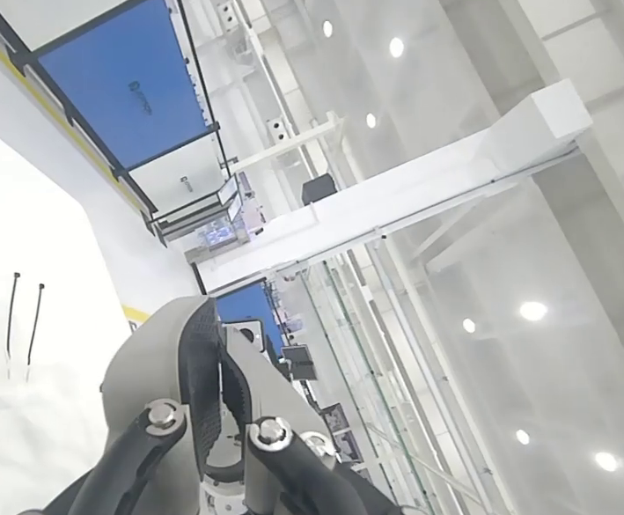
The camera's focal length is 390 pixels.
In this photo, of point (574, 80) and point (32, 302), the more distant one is point (574, 80).
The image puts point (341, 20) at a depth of 4.7 meters.
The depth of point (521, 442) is 4.3 meters.
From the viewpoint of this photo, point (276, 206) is 4.6 meters away.
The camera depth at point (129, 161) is 2.3 meters.
